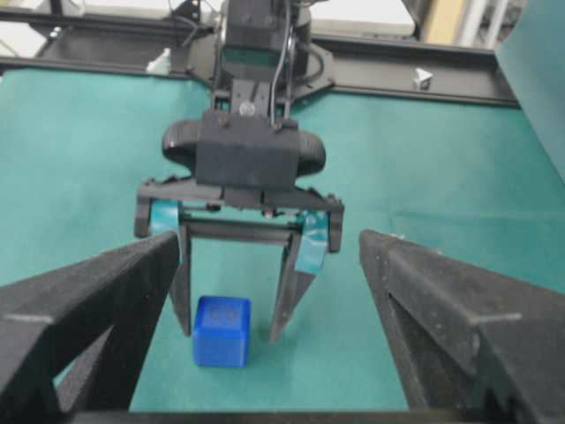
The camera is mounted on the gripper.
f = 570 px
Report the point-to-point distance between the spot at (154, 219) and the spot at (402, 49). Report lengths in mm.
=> approx 632 mm
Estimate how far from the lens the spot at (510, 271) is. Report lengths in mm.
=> Roughly 542 mm.
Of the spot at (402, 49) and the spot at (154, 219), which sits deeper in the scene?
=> Probably the spot at (402, 49).
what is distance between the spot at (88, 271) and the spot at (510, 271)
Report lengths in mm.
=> Best guess: 502 mm.
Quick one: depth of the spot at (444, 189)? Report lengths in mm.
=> It's roughly 630 mm from the lens.
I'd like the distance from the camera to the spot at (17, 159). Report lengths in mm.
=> It's about 583 mm away.
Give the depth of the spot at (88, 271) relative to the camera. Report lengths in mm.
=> Close to 113 mm.
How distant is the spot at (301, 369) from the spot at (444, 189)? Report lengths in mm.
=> Roughly 296 mm in a straight line.
